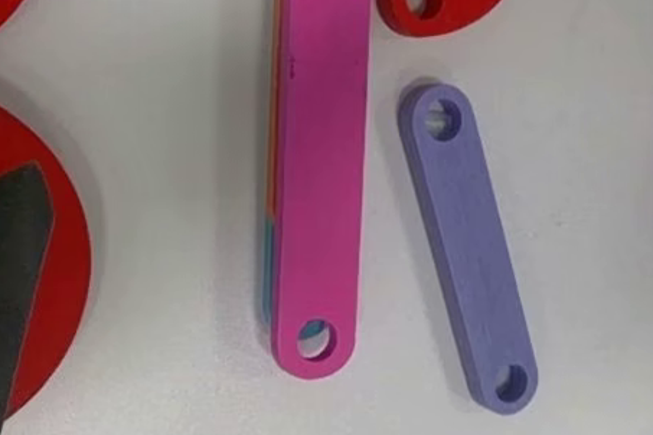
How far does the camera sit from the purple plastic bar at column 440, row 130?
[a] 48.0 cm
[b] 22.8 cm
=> b
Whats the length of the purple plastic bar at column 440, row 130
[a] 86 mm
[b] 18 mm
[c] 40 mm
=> a
